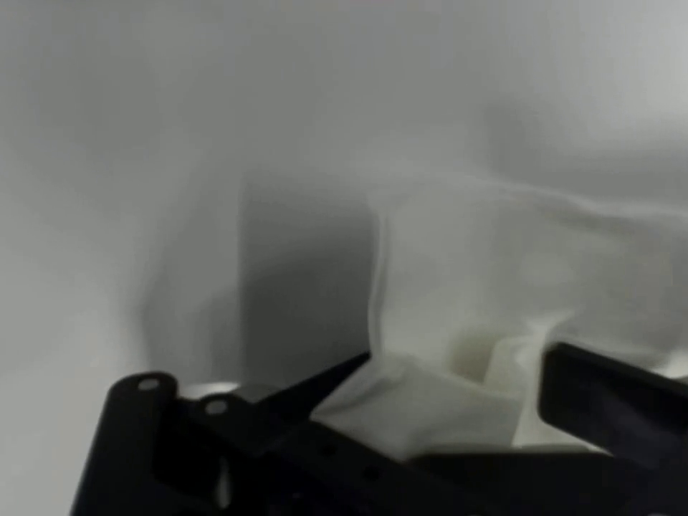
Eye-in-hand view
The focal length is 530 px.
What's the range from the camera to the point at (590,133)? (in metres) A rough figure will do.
0.12 m
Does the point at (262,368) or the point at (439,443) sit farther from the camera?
The point at (262,368)
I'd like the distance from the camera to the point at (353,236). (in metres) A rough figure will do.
0.13 m
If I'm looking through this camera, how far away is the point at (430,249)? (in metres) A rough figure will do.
0.13 m
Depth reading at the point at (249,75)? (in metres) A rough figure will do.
0.11 m
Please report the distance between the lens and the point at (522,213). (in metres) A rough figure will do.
0.12 m
